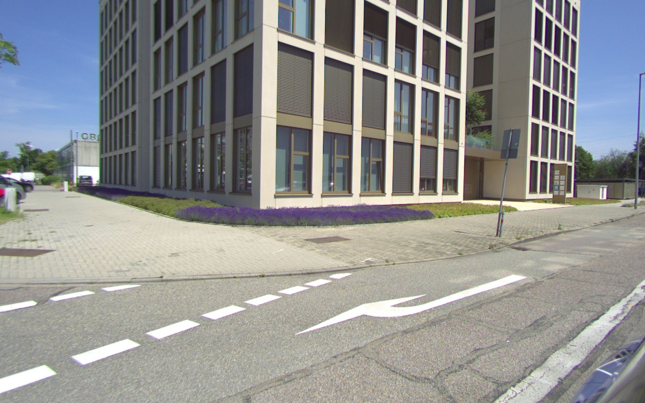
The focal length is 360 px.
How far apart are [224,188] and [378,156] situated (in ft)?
29.0

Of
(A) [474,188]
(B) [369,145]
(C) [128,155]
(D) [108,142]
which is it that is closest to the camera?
(B) [369,145]

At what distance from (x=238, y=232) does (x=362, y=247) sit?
3848mm

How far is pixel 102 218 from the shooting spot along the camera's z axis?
43.6 feet

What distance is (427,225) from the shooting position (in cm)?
1410

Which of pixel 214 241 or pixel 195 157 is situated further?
pixel 195 157

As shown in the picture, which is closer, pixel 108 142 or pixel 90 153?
pixel 108 142

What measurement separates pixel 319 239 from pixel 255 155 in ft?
22.6

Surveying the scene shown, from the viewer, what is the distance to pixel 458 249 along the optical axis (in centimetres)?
980

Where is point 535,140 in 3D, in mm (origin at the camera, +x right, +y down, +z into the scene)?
(20561, -5716, 34960)

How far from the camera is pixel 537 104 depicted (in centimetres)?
3531

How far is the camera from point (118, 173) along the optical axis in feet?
122

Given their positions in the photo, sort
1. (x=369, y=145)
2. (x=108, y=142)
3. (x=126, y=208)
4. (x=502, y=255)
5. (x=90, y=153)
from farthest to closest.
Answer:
(x=90, y=153) > (x=108, y=142) > (x=369, y=145) > (x=126, y=208) > (x=502, y=255)

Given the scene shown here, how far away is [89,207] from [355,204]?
13.0 metres

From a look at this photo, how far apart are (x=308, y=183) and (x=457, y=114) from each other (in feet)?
47.0

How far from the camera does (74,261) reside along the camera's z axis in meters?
7.02

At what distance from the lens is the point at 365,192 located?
19834 millimetres

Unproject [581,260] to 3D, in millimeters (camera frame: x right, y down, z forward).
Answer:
(5834, 1284, 8255)

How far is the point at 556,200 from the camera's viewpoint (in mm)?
33142

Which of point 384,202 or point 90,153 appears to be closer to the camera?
point 384,202

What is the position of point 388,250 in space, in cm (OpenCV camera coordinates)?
(165, 117, 901)

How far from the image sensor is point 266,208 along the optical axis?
15.1 m

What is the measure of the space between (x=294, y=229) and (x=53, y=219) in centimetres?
871
